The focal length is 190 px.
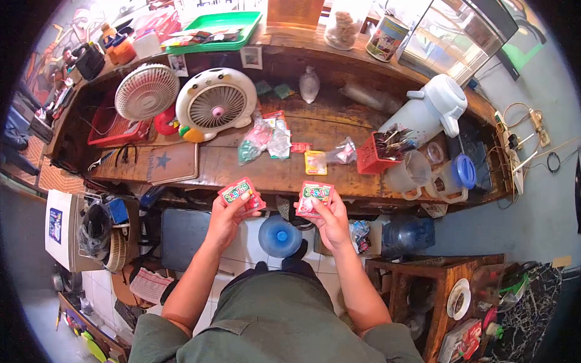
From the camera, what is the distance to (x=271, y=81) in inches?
28.61

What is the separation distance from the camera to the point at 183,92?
43.9 centimetres

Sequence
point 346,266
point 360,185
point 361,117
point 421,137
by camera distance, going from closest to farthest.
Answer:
point 346,266 → point 421,137 → point 360,185 → point 361,117

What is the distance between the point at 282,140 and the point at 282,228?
28.23 inches

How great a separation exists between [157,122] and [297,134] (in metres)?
0.576

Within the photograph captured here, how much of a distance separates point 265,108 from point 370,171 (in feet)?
1.509

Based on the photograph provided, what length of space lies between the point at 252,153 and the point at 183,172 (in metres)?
0.250

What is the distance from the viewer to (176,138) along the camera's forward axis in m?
0.640

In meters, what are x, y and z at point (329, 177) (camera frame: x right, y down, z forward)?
(0.135, -0.014, 0.665)

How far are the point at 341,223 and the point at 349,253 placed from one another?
66 millimetres

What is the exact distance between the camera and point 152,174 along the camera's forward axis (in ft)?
1.905

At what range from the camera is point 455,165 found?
1.627ft

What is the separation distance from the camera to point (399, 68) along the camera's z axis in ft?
1.500

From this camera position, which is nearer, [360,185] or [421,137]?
[421,137]

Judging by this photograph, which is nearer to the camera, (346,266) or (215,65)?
(346,266)

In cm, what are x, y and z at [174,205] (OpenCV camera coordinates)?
(-71.8, 13.9, 102.8)

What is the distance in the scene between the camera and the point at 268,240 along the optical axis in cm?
117.9

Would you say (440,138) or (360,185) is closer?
(360,185)

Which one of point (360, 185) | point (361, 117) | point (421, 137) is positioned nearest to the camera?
point (421, 137)

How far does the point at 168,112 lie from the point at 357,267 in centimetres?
80.8

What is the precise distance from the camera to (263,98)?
0.718m

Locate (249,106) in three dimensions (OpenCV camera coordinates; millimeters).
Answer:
(-135, -249, 598)

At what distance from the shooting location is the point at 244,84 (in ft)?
1.706
